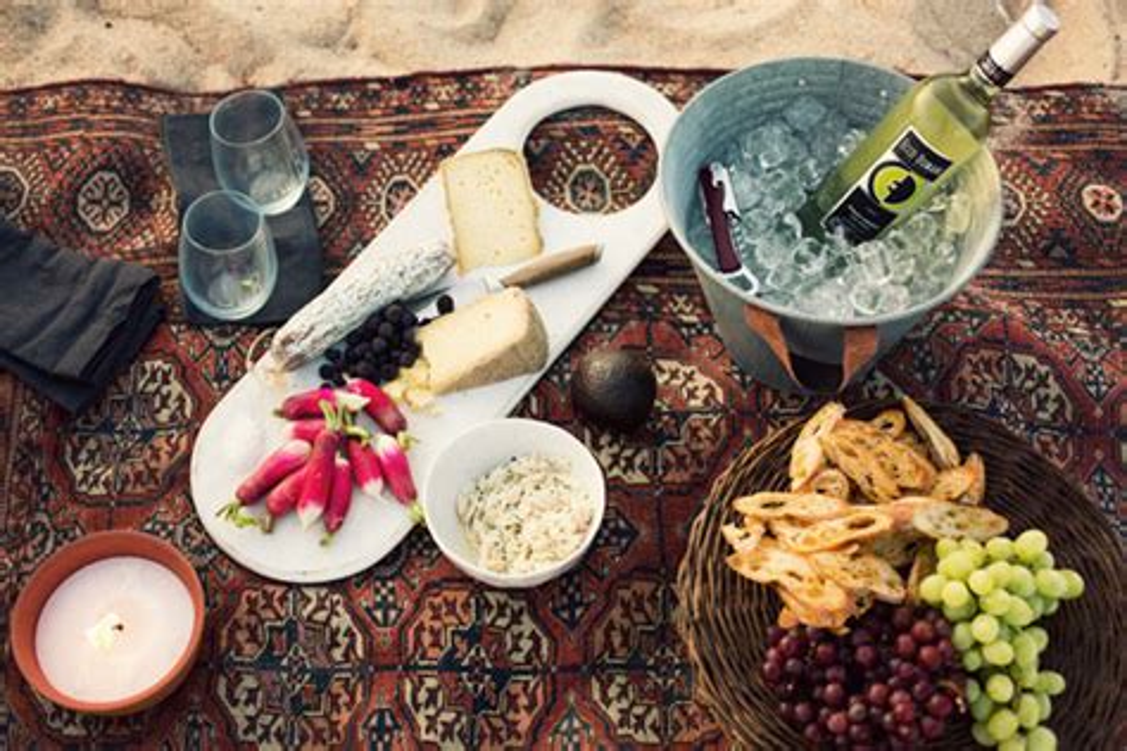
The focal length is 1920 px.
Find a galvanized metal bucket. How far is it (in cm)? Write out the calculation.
Pixel: (781, 326)
Edges: (766, 65), (845, 386)
Apparent span = √((845 − 766)² + (386 − 65)²) = 331 px
Actual span ≈ 26.7 cm
Depth = focal length × actual span ÷ apparent span = 1920 × 26.7 ÷ 331 = 154.9 cm
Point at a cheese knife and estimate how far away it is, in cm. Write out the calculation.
Pixel: (512, 279)
Edges: (410, 305), (600, 253)
Apparent span = √((600 − 410)² + (305 − 253)²) = 197 px
Actual span ≈ 17.1 cm
Depth = focal length × actual span ÷ apparent span = 1920 × 17.1 ÷ 197 = 166.7 cm
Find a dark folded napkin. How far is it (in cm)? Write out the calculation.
Pixel: (281, 226)
Edges: (162, 117), (305, 303)
Apparent span = √((305 − 162)² + (303 − 117)²) = 235 px
Actual span ≈ 20.9 cm
Depth = focal length × actual span ÷ apparent span = 1920 × 20.9 ÷ 235 = 170.8 cm
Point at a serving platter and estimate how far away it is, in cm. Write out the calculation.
Pixel: (457, 409)
Edges: (234, 557), (662, 96)
Apparent span = √((662 − 234)² + (557 − 96)²) = 629 px
Actual span ≈ 53.4 cm
Depth = focal length × actual span ÷ apparent span = 1920 × 53.4 ÷ 629 = 163.0 cm
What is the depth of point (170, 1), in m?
1.953
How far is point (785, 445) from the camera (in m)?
1.486
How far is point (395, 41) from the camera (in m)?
1.923
